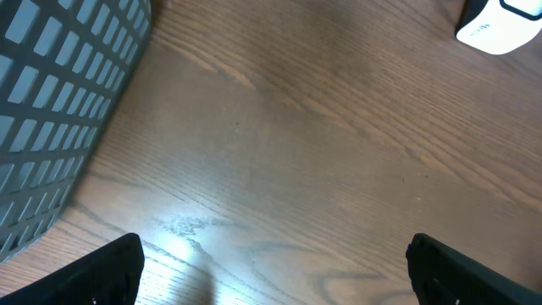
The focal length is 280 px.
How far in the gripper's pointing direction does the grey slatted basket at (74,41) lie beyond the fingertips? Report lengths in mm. 159 millimetres.
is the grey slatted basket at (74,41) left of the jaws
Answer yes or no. Yes.
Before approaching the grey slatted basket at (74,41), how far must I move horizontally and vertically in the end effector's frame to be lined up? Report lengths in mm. Left 155 millimetres, up 57 millimetres.
